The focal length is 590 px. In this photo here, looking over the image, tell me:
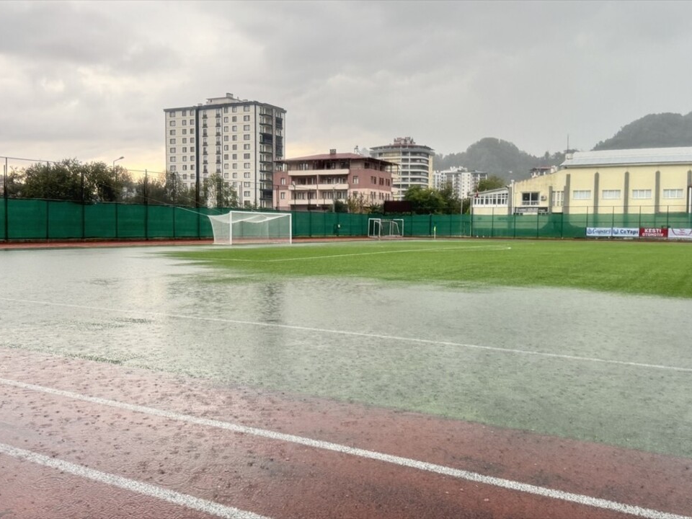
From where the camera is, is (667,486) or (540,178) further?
(540,178)

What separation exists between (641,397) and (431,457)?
2085 mm

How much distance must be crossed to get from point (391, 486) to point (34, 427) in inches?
92.3

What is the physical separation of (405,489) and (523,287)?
9.87 meters

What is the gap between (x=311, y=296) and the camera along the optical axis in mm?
10487

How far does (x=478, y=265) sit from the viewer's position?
736 inches

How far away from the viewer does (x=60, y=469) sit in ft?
10.3

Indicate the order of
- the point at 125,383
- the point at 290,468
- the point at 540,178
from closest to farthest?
1. the point at 290,468
2. the point at 125,383
3. the point at 540,178

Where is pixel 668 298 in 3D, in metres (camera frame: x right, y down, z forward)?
(5.84, 0.70, 10.33)

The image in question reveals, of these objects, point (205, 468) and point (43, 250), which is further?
point (43, 250)

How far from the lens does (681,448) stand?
11.0 feet

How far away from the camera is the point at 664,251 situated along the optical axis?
29.2 metres

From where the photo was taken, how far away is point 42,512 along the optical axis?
8.93 ft

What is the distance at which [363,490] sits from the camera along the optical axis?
9.40 ft

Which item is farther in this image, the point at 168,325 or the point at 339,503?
the point at 168,325

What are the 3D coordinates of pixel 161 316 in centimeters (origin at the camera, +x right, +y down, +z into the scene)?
(-253, 78, 818)

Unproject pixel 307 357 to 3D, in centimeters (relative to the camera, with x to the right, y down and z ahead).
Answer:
(-37, 95, 568)

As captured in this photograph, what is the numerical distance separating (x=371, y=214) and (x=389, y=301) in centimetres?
4905

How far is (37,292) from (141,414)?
8.02 m

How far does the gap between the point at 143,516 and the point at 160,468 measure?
484mm

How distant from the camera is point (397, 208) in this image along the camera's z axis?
229 feet

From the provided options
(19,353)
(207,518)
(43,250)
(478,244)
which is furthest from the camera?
(478,244)

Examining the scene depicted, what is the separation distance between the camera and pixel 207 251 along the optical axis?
26930 millimetres
